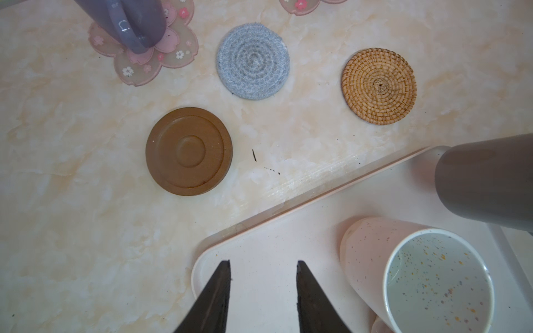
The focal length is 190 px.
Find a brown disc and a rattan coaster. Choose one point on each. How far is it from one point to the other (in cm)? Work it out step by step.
Brown disc: at (189, 148), depth ≈ 24.4 cm
Rattan coaster: at (378, 83), depth ≈ 26.6 cm
Offset across the image ≈ 27.5 cm
Depth offset = 26.6 − 24.4 = 2.2 cm
Total distance = √(offset across the image² + depth offset²) = √(27.5² + 2.2²) = 27.6 cm
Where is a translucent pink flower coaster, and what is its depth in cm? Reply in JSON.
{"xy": [173, 53], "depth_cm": 26.7}
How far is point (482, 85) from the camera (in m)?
0.275
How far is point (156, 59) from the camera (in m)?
0.265
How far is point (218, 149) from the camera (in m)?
0.243
